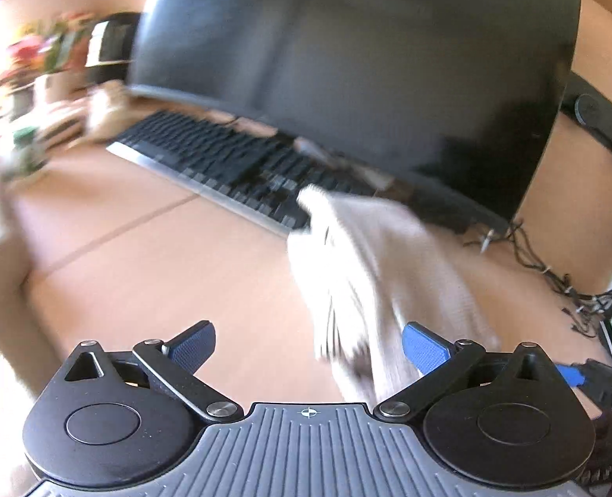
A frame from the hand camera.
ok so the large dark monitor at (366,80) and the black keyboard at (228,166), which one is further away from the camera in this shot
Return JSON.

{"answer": "black keyboard"}

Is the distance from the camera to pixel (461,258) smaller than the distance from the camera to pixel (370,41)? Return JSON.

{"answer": false}

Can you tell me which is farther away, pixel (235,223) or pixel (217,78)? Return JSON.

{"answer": "pixel (217,78)"}

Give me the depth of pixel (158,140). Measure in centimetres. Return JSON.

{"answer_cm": 37.3}

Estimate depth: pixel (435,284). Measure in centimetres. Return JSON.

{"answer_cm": 21.0}

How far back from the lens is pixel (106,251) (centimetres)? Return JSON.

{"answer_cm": 21.9}

